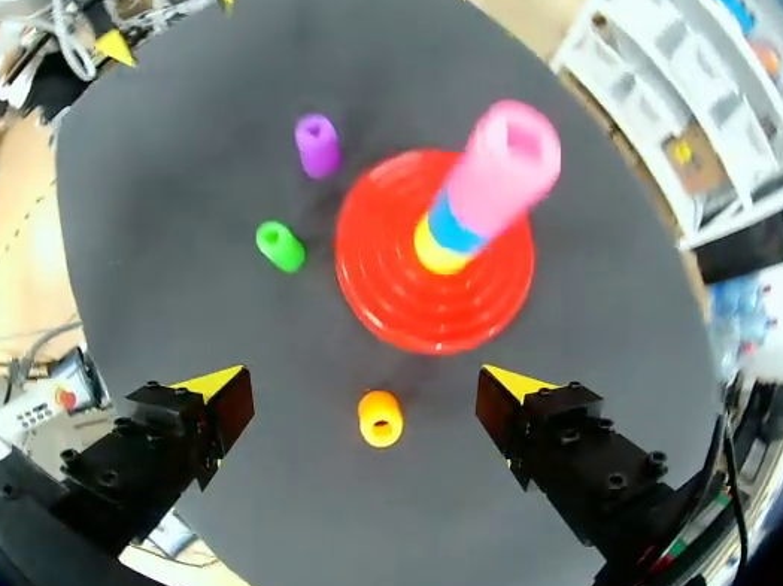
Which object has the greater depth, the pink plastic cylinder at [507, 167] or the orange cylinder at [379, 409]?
The orange cylinder lies farther out.
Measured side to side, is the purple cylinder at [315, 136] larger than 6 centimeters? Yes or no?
No.
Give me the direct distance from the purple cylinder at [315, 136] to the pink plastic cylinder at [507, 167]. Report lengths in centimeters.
17.7 centimeters
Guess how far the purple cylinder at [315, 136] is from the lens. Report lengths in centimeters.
23.6 centimeters or so.
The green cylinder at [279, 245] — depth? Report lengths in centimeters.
It's roughly 20.9 centimeters from the lens.
